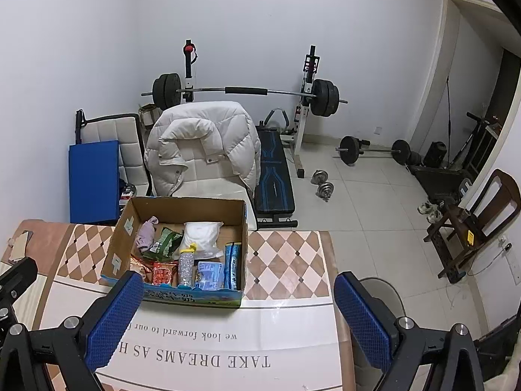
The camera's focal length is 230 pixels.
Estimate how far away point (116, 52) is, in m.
1.18
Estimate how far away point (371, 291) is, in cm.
46.7
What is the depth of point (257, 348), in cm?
44.8
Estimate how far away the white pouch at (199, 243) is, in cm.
60.3
